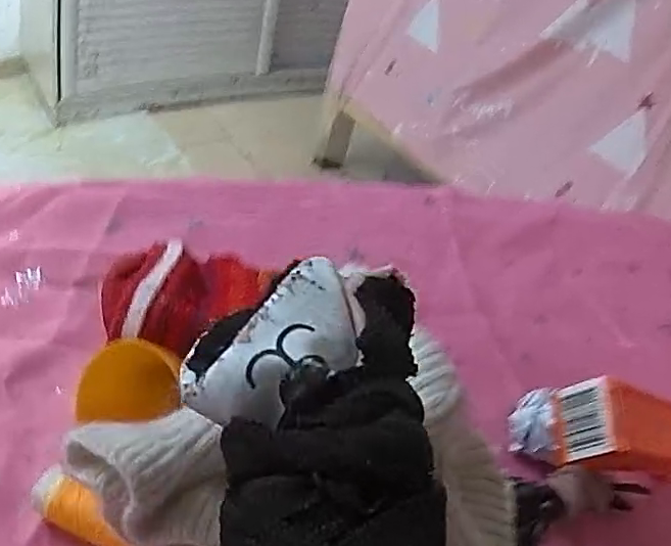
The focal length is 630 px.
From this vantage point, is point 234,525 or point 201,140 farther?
point 201,140

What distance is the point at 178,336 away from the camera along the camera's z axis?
197 millimetres

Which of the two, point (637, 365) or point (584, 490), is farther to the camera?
point (637, 365)

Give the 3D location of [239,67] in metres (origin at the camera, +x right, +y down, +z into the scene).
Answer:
(-0.346, -0.772, 2.229)

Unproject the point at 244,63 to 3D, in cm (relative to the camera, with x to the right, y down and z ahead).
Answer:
(-32.8, -78.8, 223.0)

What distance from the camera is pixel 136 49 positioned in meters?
1.948

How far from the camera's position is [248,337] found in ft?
0.347

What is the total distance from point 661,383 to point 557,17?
3.922ft

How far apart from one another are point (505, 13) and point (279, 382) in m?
1.439

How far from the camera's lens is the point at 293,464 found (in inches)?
3.68

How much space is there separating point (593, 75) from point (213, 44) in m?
1.369

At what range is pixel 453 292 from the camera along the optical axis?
0.292 meters

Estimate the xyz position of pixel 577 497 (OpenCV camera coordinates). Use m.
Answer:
(0.081, 0.071, 0.187)

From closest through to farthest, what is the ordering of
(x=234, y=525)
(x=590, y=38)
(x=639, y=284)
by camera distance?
1. (x=234, y=525)
2. (x=639, y=284)
3. (x=590, y=38)

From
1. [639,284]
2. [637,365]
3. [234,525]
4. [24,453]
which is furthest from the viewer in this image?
[639,284]

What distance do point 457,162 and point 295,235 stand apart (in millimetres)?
1256

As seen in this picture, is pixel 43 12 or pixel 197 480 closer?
pixel 197 480

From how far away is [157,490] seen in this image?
0.130m

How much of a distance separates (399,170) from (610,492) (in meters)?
1.737

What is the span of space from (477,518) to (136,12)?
205.1 cm

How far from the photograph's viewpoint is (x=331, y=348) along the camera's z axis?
0.339 ft

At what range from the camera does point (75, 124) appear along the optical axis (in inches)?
77.02

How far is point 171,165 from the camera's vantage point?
1820mm
